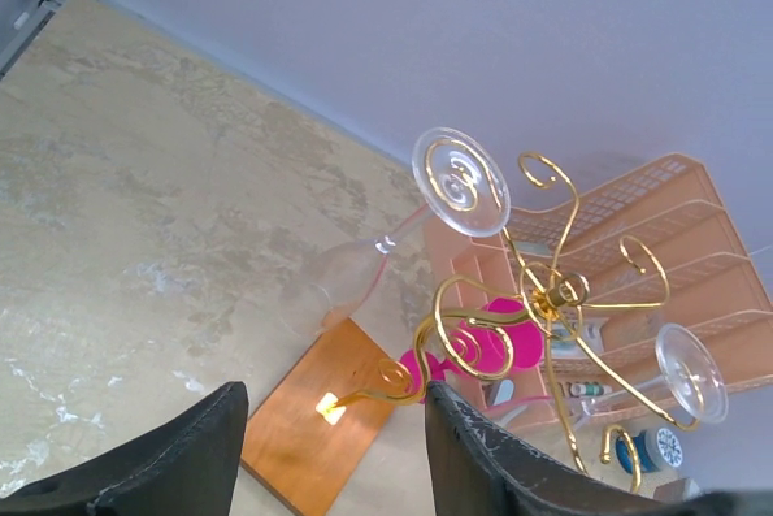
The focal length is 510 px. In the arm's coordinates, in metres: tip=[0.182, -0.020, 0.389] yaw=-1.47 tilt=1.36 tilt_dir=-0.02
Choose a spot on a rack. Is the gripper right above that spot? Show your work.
Rack: pixel (539, 302)
Spot straight below the gripper: (139, 515)
Error right in the picture ≈ 0.177 m
Error up in the picture ≈ 0.108 m
Picture right, in the arm's axes = (cos(yaw), sin(yaw)) = (cos(-1.47), sin(-1.47)) = (0.101, -0.995)
Picture up, in the arm's axes = (-sin(yaw), cos(yaw)) = (0.995, 0.101)
Move = error right × picture right + error up × picture up = 0.177 × (0.101, -0.995) + 0.108 × (0.995, 0.101) = (0.125, -0.165) m
New position = tip + move = (0.182, -0.020) + (0.125, -0.165) = (0.307, -0.185) m
Distance to move = √(0.125² + (-0.165)²) = 0.207 m
Lined up (within 0.02 m)? 0.207 ≥ 0.02, so no
